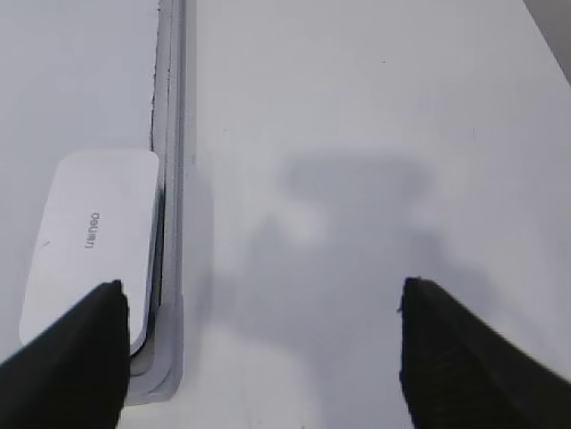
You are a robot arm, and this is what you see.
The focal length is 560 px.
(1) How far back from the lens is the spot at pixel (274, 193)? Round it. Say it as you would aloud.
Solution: Thirty-eight centimetres.
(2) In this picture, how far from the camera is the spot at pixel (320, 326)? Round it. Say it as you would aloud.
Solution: Thirty-three centimetres.
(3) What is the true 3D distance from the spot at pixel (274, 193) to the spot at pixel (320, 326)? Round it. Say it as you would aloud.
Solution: Ten centimetres.
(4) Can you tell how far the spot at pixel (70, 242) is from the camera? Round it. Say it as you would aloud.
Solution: Thirty centimetres.
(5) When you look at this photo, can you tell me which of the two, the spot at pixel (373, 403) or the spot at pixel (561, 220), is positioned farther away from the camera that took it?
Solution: The spot at pixel (561, 220).
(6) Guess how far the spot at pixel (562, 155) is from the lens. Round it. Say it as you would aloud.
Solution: Forty-one centimetres.
